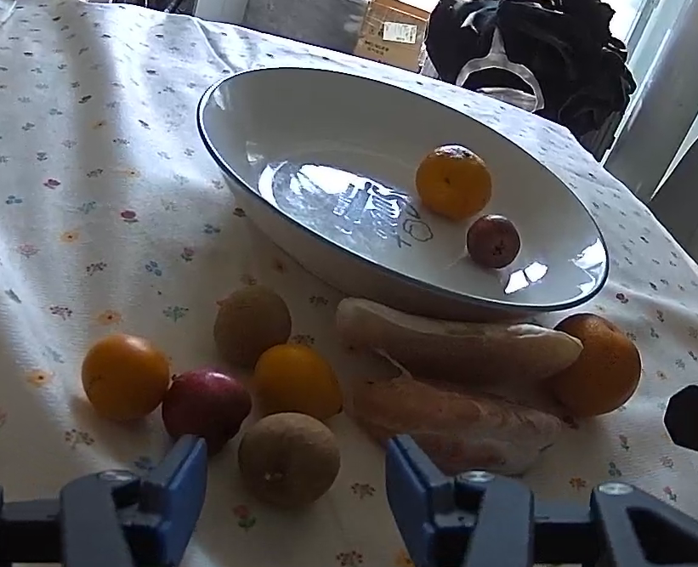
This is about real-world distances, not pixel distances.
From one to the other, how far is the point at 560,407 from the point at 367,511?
10.9cm

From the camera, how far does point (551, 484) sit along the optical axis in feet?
0.714

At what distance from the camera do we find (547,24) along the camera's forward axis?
1.168 m

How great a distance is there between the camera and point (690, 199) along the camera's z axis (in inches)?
46.67

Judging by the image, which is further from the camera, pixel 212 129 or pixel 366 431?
pixel 212 129

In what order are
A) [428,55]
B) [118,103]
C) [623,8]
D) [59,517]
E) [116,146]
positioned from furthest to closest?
[623,8] → [428,55] → [118,103] → [116,146] → [59,517]

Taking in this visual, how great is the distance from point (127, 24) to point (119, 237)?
0.283 meters

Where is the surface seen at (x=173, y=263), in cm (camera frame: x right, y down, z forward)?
(-6.9, -0.8, 24.2)

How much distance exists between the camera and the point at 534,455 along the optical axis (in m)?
0.210

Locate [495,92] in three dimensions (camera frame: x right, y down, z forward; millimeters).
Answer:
(305, -393, 1240)

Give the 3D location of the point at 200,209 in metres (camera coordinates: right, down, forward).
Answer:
(-0.066, -0.033, 0.277)

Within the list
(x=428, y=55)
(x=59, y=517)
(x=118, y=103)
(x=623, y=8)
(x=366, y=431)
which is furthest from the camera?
(x=623, y=8)

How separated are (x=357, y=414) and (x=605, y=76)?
118.7 cm

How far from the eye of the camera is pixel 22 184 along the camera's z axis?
0.250 meters

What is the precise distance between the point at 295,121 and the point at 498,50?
3.326ft

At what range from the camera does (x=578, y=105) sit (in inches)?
46.68

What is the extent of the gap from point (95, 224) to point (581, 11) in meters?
1.241

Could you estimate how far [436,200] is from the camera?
330mm

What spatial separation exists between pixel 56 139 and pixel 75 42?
139 millimetres

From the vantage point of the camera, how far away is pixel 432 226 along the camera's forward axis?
0.326 meters

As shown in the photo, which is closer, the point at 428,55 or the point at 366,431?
the point at 366,431

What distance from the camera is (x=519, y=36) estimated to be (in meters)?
1.193

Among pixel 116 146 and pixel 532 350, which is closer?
pixel 532 350
